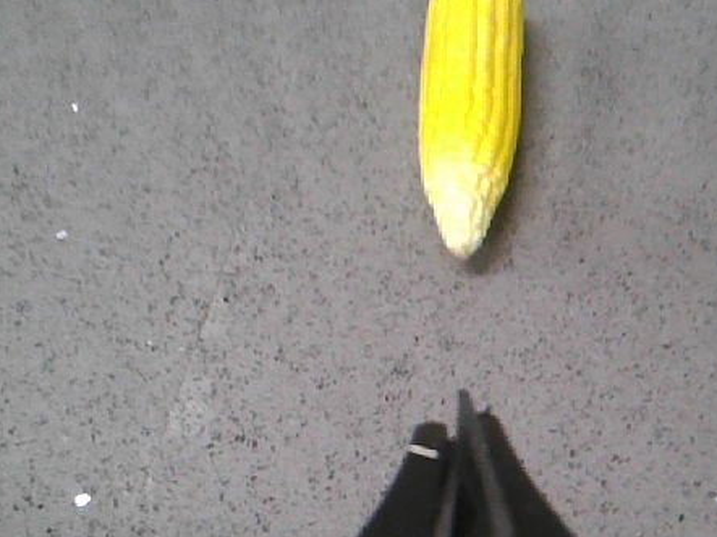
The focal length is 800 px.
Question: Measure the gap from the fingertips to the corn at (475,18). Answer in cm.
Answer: 30.1 centimeters

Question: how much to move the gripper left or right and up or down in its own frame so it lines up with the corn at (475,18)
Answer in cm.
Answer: right 0.8 centimeters / up 4.7 centimeters

